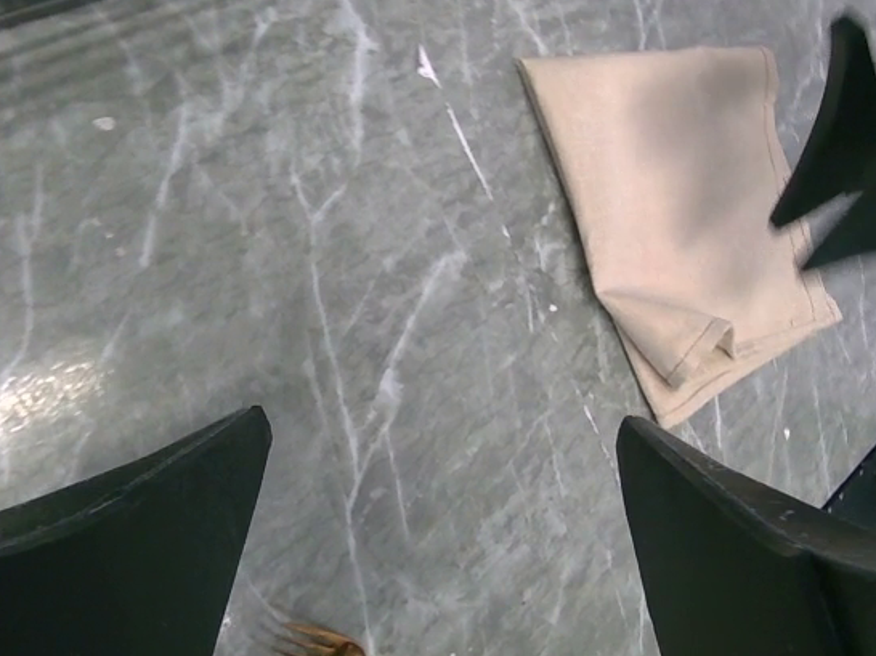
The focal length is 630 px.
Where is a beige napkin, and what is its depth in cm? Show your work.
Position in the image: (665, 146)
Edges: (643, 54), (750, 372)
Size in the image = √((750 - 643)² + (372 - 54)²) = 336 px
True size ≈ 25.2 cm
Distance from the camera = focal length · true size / size in the image = 630 · 25.2 / 336 = 47.2 cm
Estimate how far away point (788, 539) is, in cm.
7.8
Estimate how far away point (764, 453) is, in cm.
48.2
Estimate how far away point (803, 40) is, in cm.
57.4
